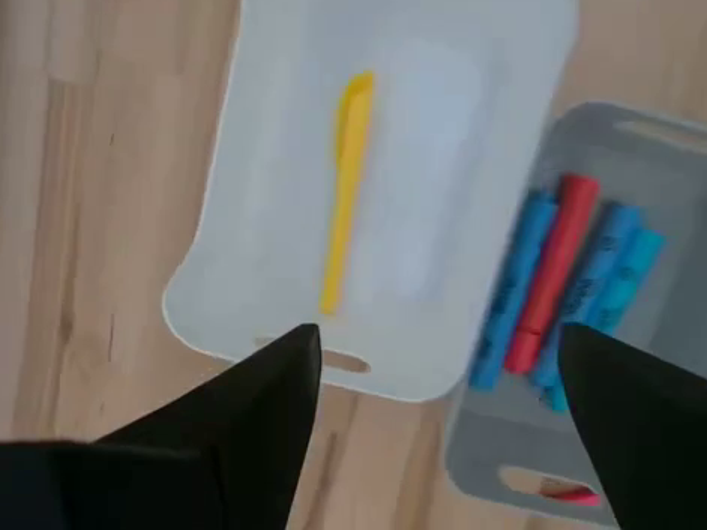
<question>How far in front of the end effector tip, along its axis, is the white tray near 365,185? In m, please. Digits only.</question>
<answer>0.178</answer>
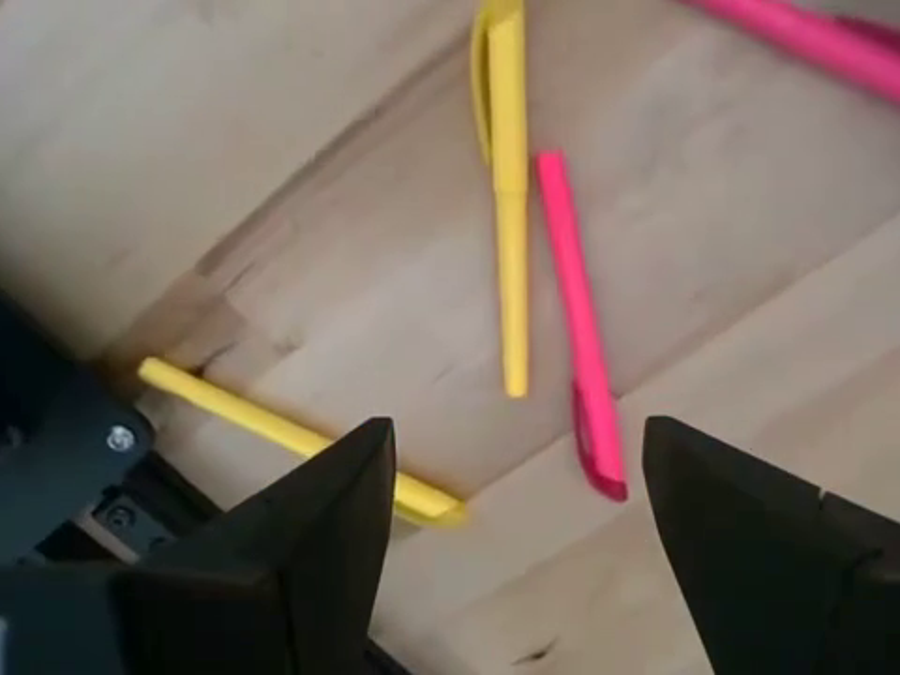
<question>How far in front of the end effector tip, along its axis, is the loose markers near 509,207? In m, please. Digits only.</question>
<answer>0.104</answer>
